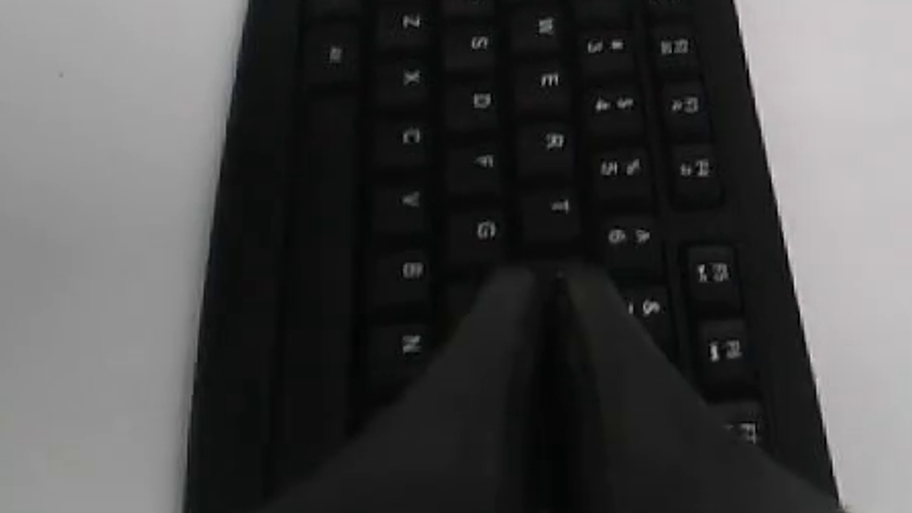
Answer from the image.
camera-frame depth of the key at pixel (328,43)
Around 28 cm

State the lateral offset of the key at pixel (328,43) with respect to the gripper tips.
Left 6 cm

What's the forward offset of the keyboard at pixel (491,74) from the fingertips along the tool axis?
Around 16 cm

